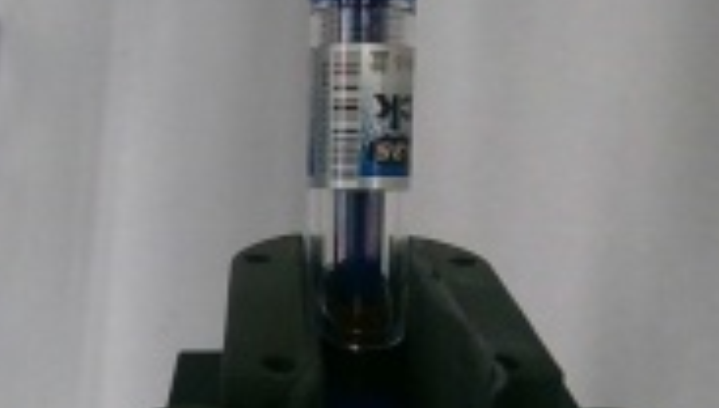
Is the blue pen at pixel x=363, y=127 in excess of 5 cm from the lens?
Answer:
Yep
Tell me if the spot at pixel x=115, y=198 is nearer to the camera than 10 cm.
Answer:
Nope
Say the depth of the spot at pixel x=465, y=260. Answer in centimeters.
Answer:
About 9.9 cm
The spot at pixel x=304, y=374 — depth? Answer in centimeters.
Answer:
About 7.6 cm
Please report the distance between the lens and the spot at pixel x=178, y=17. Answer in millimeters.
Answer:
About 220 mm
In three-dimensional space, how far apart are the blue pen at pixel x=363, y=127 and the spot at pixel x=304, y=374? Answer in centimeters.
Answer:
About 2.6 cm
